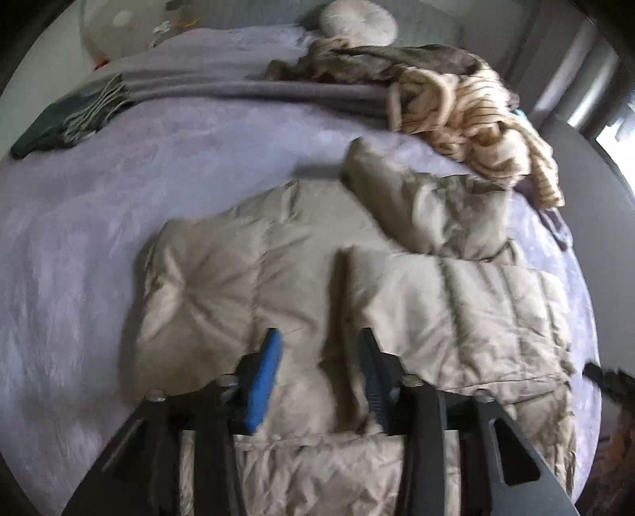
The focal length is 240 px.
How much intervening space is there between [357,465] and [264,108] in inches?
19.48

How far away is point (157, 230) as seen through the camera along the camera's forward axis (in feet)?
0.671

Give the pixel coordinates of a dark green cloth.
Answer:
[48,131]

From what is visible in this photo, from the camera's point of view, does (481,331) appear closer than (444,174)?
Yes

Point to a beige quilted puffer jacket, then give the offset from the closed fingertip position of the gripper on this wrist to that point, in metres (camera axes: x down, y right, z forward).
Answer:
[396,302], offset (-0.011, 0.059, 0.048)

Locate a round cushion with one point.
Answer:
(357,20)

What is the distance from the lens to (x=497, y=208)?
23.8 centimetres

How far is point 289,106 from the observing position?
38.4 centimetres

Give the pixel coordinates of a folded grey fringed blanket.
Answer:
(238,89)

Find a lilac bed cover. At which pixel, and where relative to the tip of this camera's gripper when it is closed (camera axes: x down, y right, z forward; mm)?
(119, 199), offset (-118, -232, 77)

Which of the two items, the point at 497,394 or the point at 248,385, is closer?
the point at 248,385

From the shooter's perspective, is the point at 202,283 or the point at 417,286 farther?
the point at 417,286

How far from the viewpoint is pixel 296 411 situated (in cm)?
13.3

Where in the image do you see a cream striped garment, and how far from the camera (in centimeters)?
[476,119], 34.9 centimeters

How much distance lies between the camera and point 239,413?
65mm

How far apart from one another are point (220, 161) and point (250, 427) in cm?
29.2

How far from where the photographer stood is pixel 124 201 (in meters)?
0.208

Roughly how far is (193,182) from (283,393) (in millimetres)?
238

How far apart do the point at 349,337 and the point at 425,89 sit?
0.423 meters

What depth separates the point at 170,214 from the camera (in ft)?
0.708

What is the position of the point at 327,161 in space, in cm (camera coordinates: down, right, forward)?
(-14.6, 1.2, 30.8)

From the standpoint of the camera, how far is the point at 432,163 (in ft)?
1.290

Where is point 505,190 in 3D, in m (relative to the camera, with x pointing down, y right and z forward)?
(-0.106, 0.250, 0.245)
